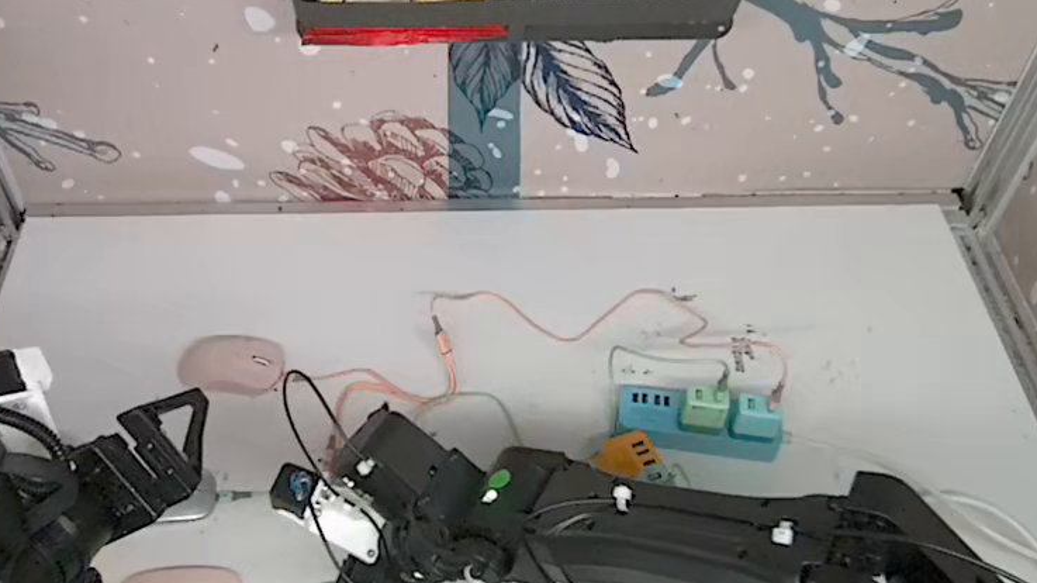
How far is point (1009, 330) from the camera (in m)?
1.133
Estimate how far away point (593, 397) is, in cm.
107.0
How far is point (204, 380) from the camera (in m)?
1.066
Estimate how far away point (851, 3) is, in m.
1.088
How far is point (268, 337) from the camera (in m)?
1.103
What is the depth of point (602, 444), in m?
1.026
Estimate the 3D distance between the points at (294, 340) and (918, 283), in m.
0.708
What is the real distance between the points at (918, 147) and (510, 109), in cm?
49.5
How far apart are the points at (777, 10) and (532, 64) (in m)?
0.267
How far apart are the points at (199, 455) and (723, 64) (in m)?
0.762
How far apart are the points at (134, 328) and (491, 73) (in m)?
0.488
